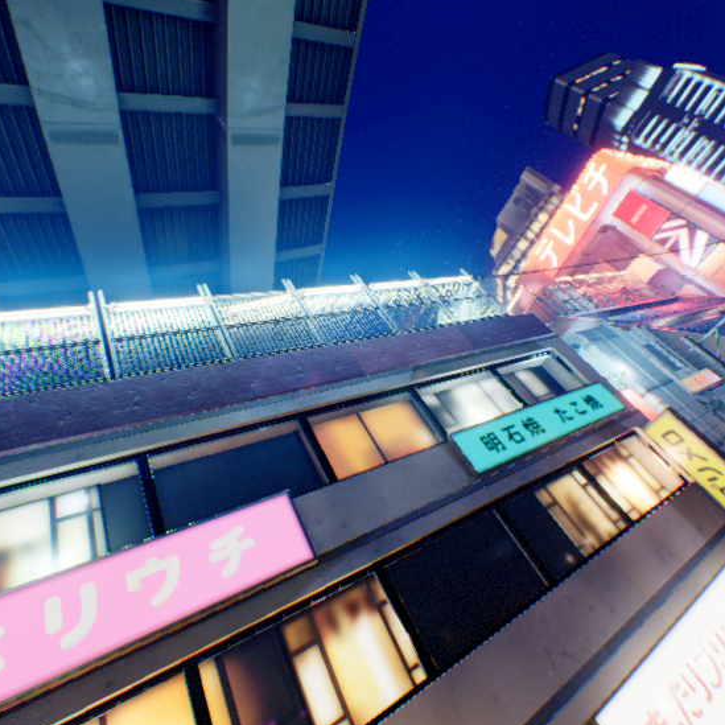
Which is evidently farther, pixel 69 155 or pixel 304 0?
pixel 304 0

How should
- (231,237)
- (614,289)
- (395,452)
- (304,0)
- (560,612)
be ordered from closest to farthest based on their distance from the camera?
1. (560,612)
2. (395,452)
3. (304,0)
4. (231,237)
5. (614,289)

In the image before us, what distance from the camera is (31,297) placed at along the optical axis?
17.6 metres

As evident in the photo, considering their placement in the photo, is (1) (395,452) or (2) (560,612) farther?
(1) (395,452)

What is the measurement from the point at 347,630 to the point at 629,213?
45.2 m

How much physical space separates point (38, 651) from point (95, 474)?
250cm

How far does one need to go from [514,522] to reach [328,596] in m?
4.08

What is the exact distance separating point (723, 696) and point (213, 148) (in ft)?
67.0

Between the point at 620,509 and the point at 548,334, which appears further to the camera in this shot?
the point at 548,334

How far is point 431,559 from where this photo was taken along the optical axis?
24.6ft

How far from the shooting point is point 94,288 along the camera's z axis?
16703 mm

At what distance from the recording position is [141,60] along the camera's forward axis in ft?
44.5

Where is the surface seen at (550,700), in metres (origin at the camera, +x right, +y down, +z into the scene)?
(2.55, 4.58, 5.87)

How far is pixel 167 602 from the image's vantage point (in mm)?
5270

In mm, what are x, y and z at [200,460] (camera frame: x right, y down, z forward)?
(-2856, 1710, 7537)

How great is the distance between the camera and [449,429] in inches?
384

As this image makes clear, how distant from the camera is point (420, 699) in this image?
17.9ft

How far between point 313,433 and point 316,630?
307 centimetres

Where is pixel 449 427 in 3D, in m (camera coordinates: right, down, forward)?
(2.02, 1.48, 9.81)

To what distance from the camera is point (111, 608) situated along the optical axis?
200 inches

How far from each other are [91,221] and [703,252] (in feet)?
142

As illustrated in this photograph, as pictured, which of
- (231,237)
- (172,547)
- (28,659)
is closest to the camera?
(28,659)

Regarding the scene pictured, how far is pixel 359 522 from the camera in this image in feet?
22.5
